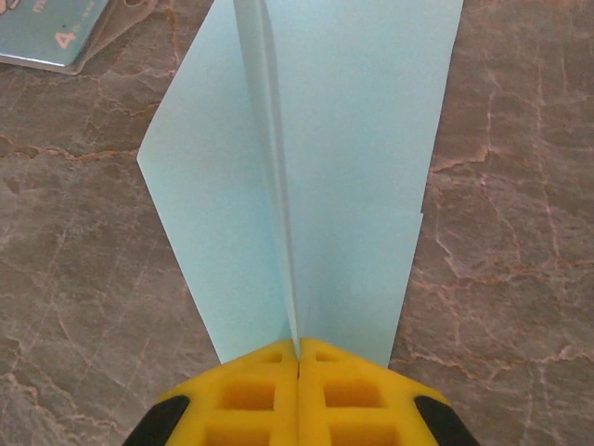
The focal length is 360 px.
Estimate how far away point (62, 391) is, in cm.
10.6
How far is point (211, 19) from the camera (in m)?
0.15
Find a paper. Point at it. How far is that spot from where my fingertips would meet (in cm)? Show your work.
Where the fingertips would meet: at (302, 356), depth: about 9.3 cm
Paper: at (285, 155), depth: about 11.8 cm
Ahead = object depth - fingertip depth = 11.8 - 9.3 = 2.5 cm
Right of the fingertips: about -0.5 cm
Down from the fingertips: about -5.6 cm
Total distance = sqrt(ahead^2 + right^2 + down^2) = sqrt(2.5^2 + (-0.5)^2 + (-5.6)^2) = 6.2 cm
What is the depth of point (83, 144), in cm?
13.5
